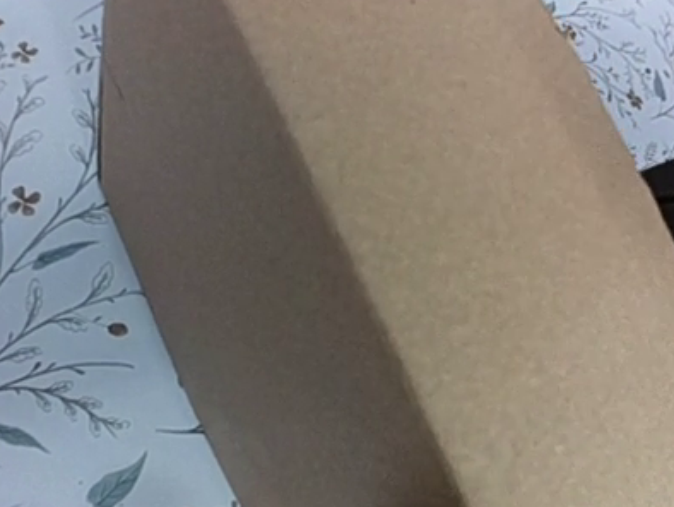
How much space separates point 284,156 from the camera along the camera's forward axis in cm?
7.5

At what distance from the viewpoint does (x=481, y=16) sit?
83 millimetres

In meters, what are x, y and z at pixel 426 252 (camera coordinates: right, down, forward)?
(0.011, 0.000, 0.071)

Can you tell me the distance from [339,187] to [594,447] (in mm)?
48

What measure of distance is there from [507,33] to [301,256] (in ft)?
0.15

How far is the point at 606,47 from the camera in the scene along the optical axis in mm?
413

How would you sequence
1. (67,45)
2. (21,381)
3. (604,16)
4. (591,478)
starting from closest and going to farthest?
(591,478) < (21,381) < (67,45) < (604,16)

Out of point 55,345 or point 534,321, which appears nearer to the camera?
point 534,321

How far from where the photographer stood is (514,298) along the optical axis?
7.2 cm

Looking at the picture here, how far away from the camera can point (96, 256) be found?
232 mm

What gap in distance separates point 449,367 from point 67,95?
239 mm

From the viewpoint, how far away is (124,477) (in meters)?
0.21

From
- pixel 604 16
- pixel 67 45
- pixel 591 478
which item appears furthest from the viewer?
pixel 604 16

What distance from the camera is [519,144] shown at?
7.8 cm

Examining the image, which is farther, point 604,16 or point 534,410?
point 604,16

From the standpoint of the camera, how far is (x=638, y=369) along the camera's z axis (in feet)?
0.24

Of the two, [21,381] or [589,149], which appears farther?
[21,381]

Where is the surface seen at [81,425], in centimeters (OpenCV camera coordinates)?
(-10.2, 6.9, 21.1)

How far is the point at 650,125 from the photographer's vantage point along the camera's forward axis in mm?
408

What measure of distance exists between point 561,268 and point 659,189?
9.3 cm

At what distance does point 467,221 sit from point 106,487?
19.9 cm

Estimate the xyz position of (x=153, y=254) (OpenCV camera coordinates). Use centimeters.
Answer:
(-6.1, 0.0, 18.6)

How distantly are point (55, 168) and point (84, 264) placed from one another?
45 mm
